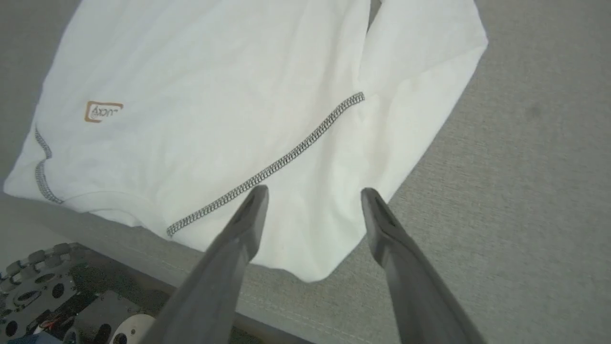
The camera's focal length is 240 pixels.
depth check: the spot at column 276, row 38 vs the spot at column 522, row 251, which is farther The spot at column 276, row 38.
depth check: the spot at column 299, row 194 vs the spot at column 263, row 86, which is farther The spot at column 263, row 86.
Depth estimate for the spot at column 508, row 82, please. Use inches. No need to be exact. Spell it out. Eight inches.
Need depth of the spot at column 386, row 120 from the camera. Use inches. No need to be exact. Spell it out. Seven inches.
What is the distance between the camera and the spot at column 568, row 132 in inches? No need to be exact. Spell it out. Seven inches.
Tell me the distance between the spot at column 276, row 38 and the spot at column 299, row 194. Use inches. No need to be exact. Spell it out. Six inches.
